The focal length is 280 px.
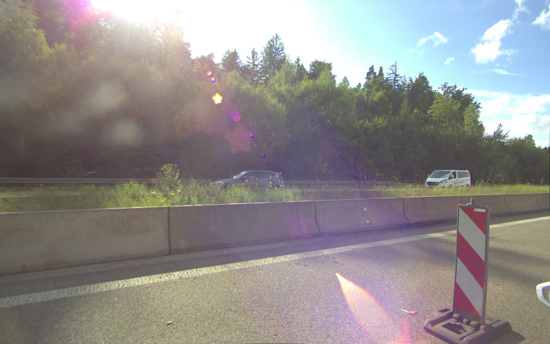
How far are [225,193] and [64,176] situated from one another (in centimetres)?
1756

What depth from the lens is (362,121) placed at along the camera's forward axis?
45723 mm

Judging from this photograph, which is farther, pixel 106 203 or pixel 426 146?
pixel 426 146

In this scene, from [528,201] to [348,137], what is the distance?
2352cm

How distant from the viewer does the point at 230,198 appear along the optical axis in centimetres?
657

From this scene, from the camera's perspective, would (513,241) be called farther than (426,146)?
No

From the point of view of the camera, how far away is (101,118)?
26.1 m

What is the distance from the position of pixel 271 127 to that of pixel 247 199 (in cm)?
2434

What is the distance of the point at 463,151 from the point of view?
5080 centimetres

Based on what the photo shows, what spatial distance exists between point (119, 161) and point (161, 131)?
422cm

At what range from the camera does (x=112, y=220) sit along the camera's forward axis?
4894 millimetres

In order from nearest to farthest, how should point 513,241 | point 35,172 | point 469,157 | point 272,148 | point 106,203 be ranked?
point 106,203
point 513,241
point 35,172
point 272,148
point 469,157

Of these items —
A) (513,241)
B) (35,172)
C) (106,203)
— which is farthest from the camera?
(35,172)

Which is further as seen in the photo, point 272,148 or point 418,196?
point 272,148

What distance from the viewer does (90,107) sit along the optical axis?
23.1 metres

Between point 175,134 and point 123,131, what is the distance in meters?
4.11

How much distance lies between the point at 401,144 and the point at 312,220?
4122cm

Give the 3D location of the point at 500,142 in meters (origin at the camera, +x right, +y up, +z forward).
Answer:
(52.79, 7.14, 66.83)

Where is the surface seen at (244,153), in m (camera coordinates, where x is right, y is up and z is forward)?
(-3.83, 2.27, 32.76)

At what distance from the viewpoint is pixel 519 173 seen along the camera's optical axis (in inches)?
2608

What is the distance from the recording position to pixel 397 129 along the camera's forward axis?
145ft

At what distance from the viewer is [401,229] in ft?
25.3

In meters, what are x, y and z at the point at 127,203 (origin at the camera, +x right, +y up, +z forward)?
(-2.78, -0.53, 5.25)
